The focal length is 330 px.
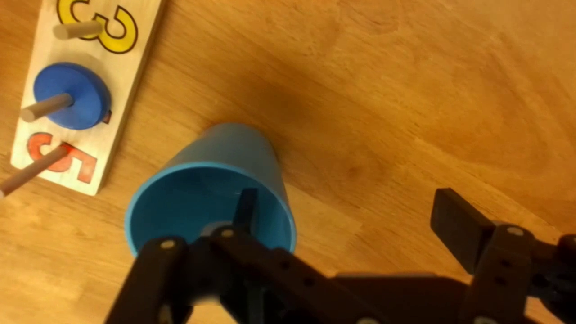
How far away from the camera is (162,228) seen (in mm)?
178

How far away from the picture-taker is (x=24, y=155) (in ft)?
0.70

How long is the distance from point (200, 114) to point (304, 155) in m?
0.07

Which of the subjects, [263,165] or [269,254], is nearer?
[269,254]

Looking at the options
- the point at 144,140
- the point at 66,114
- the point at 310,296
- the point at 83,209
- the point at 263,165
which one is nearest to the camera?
the point at 310,296

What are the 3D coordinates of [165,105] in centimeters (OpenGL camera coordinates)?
(-8.0, 3.8, -21.3)

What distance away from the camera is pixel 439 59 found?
0.670 ft

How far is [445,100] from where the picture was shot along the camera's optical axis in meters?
0.22

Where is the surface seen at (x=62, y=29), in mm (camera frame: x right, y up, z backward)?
(-111, 66, -163)

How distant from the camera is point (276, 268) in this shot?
8.8 centimetres

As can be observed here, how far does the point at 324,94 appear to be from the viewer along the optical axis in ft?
0.69

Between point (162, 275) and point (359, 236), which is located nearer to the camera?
point (162, 275)

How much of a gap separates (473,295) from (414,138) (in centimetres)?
16.3

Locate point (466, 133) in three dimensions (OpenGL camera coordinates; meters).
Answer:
(0.122, 0.020, -0.226)

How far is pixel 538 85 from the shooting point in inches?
8.38

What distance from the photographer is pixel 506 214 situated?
25.6cm

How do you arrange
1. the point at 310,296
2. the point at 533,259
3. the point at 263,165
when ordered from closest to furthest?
the point at 310,296
the point at 533,259
the point at 263,165

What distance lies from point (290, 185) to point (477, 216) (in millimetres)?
133

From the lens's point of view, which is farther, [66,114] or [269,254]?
[66,114]

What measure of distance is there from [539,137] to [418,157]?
0.08 meters

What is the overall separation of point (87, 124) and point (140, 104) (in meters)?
0.03

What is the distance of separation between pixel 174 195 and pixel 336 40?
13.5cm

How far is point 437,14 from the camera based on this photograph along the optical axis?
19.3 cm
